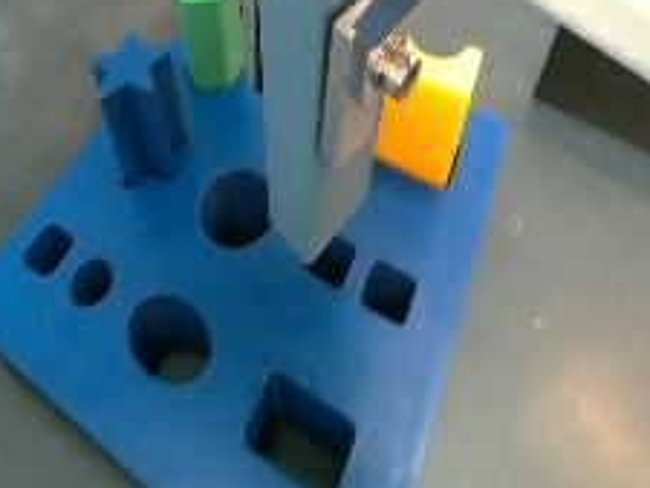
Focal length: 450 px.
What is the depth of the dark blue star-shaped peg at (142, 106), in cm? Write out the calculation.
Physical span ≈ 4.2 cm
Endpoints: (106, 112), (178, 101)
Span in the image = √((178 - 106)² + (112 - 101)²) = 73 px
Distance = focal length · physical span / span in the image = 450 · 4.2 / 73 = 25.9 cm
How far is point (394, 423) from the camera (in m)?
0.194
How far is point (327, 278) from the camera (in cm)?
27.0
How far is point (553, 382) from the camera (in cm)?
24.8
